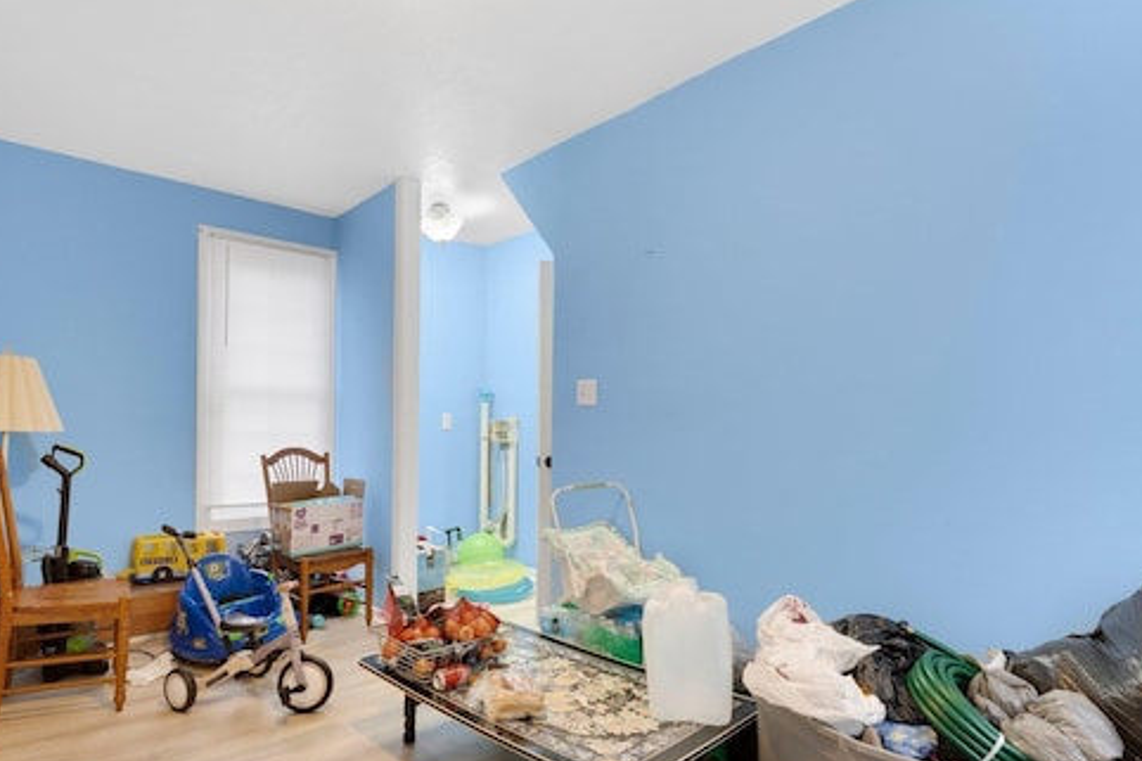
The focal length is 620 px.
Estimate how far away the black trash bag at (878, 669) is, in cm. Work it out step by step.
Edges: (869, 613), (918, 724)
True size ~ 33.9 cm
Size in the image = sqrt((918 - 869)**2 + (724 - 613)**2) = 121 px
Depth = focal length * true size / size in the image = 620 * 33.9 / 121 = 173.7 cm
